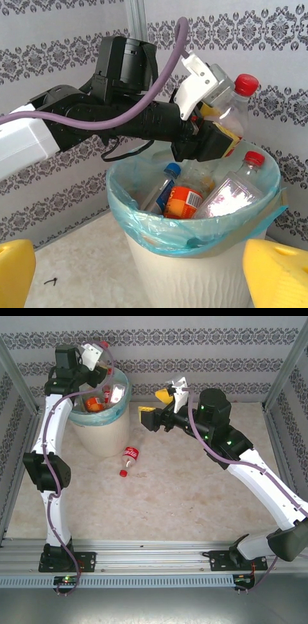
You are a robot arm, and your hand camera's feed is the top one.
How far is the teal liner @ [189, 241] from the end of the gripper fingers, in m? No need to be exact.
0.25 meters, roughly.
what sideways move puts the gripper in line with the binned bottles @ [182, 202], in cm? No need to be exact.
Close to 8 centimeters to the right.
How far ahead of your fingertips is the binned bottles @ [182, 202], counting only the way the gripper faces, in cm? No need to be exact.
I'd say 29 centimeters.
